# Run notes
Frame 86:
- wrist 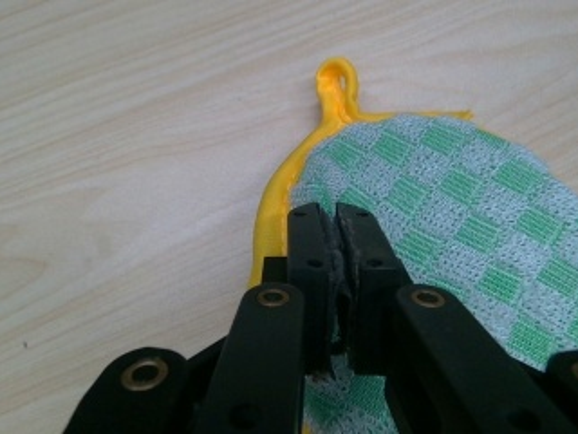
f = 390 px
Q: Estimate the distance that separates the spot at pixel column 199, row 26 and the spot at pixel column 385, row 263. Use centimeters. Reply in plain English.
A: I'd say 15.3 centimeters.
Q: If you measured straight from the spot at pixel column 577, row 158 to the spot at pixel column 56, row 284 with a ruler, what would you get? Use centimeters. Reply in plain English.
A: Roughly 20.6 centimeters in a straight line.
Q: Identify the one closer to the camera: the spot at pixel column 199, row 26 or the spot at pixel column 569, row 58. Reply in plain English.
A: It's the spot at pixel column 569, row 58.
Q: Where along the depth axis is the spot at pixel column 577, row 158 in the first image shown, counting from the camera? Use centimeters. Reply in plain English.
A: Depth: 14.4 centimeters.
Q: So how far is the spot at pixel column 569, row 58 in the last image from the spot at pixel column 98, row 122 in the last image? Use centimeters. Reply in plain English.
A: The distance is about 20.0 centimeters.
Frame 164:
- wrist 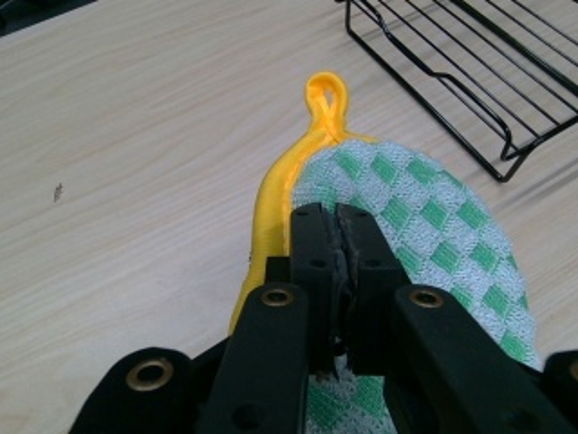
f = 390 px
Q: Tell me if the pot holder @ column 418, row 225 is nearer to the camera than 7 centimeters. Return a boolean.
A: false
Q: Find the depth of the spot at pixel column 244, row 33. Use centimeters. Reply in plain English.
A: Close to 36.7 centimeters.
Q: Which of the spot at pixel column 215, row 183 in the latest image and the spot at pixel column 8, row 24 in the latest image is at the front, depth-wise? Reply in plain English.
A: The spot at pixel column 215, row 183 in the latest image, by the look of it.
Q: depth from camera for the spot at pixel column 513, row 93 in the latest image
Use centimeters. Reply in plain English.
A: The depth is 30.7 centimeters.
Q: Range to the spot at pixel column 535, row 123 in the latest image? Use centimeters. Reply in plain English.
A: It's 29.1 centimeters away.
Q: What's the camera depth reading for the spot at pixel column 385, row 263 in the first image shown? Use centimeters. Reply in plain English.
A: I'd estimate 8.2 centimeters.
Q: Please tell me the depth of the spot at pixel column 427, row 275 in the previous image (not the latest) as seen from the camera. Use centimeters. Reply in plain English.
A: Maybe 11.9 centimeters.
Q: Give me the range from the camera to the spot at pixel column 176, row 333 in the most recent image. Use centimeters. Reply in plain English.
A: Estimated at 24.1 centimeters.
